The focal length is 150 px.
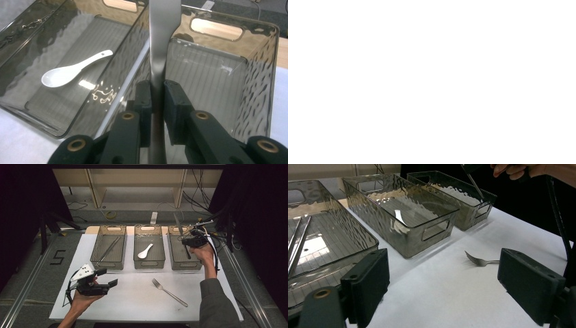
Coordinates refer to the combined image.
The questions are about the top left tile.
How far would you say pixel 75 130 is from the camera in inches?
6.95

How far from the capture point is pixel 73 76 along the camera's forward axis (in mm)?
271

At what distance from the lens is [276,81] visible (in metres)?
0.246

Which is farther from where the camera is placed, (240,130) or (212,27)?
(212,27)

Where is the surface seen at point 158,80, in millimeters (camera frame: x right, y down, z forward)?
(9, -1, 89)

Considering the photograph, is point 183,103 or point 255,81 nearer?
point 183,103

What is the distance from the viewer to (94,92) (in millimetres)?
188

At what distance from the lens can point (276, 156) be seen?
0.049m

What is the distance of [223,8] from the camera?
118.8 centimetres

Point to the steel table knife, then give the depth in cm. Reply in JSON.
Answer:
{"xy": [162, 51], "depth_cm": 8.7}

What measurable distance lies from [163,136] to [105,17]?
337mm

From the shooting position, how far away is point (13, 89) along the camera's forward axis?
239mm

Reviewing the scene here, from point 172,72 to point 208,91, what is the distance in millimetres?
67

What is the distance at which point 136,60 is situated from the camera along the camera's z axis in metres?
0.288

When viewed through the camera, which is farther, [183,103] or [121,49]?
[121,49]

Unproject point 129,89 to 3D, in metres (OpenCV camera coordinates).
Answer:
(-0.018, 0.010, 0.185)

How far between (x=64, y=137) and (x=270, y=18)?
4.925 feet

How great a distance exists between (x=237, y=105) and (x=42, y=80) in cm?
32.8
